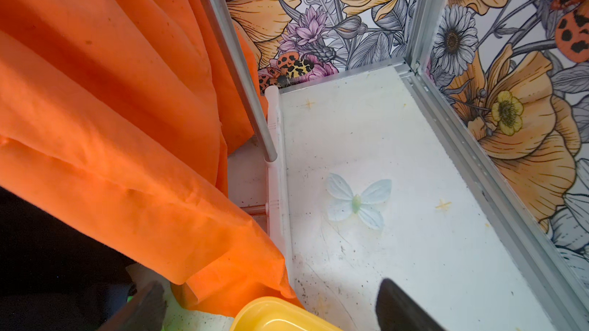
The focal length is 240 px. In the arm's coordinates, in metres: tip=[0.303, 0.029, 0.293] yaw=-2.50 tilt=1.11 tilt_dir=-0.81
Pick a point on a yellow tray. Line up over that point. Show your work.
Yellow tray: pixel (274, 330)
Spot straight below the gripper: (319, 325)
Offset right in the picture ≈ -0.064 m
Offset up in the picture ≈ -0.002 m
Picture right, in the arm's axes = (cos(yaw), sin(yaw)) = (cos(-2.50), sin(-2.50)) = (-0.801, -0.598)
Picture up, in the arm's axes = (-sin(yaw), cos(yaw)) = (0.598, -0.801)
Move = offset right · picture right + offset up · picture up = -0.064 · (-0.801, -0.598) + (-0.002) · (0.598, -0.801) = (0.050, 0.040) m
New position = tip + move = (0.303, 0.029) + (0.050, 0.040) = (0.353, 0.069) m
Length of the move = √(0.050² + 0.040²) = 0.064 m
Lined up already (within 0.02 m)? 0.064 ≥ 0.02, so no
